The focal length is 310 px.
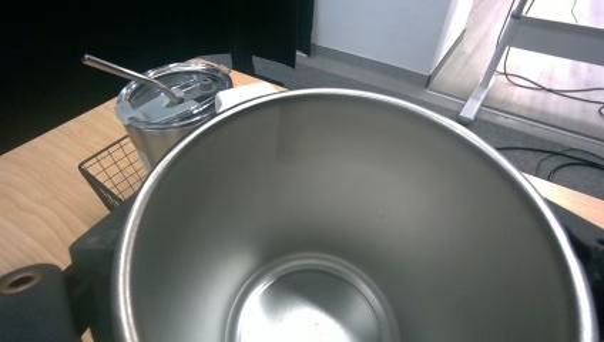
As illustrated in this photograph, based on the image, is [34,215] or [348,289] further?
[34,215]

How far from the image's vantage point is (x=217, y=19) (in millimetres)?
1416

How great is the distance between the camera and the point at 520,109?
5.279ft

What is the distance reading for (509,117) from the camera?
155.8cm

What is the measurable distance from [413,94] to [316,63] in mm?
626

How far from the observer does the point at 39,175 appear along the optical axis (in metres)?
0.41

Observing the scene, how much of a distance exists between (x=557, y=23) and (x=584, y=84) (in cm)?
62.3

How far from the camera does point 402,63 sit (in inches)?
68.56

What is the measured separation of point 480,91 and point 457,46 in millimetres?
646

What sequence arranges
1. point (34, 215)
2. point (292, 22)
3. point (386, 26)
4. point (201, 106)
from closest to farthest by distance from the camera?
1. point (201, 106)
2. point (34, 215)
3. point (292, 22)
4. point (386, 26)

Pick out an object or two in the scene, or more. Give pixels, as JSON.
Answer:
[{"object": "open steel cup", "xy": [356, 214]}]

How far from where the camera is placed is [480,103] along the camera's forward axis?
1570 mm

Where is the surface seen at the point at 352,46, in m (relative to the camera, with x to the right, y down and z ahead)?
(0.304, -0.740, 1.840)

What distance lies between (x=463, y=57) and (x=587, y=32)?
0.66 m

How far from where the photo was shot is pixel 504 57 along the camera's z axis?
1937mm

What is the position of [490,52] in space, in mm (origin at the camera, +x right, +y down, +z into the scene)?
(1246, -781, 2023)

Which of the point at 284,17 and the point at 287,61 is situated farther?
the point at 287,61

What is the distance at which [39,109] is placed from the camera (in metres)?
0.96
